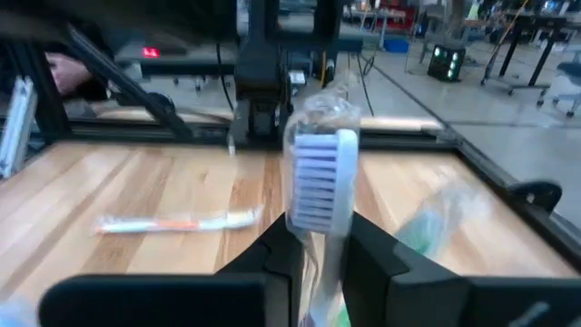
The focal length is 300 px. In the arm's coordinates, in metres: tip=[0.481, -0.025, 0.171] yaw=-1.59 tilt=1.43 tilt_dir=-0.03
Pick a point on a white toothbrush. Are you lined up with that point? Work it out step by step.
White toothbrush: at (320, 196)
Going straight down, the gripper lands: below the image
Gap right in the image ≈ -0.004 m
Gap up in the image ≈ -0.020 m (measured in the arm's xy plane; from this camera angle, the point appears above the landing spot)
Image right, in the arm's axes = (cos(yaw), sin(yaw)) = (cos(-1.59), sin(-1.59)) = (-0.019, -1.000)
Image up, in the arm's axes = (-sin(yaw), cos(yaw)) = (1.000, -0.019)
Move = gap right × image right + gap up × image up = -0.004 × (-0.019, -1.000) + (-0.020) × (1.000, -0.019) = (-0.020, 0.004) m
Target = tip + move = (0.481, -0.025) + (-0.020, 0.004) = (0.461, -0.021) m
Distance to move = √((-0.020)² + 0.004²) = 0.02040 m
Lined up (within 0.02 m)? 0.02040 ≥ 0.02, so no
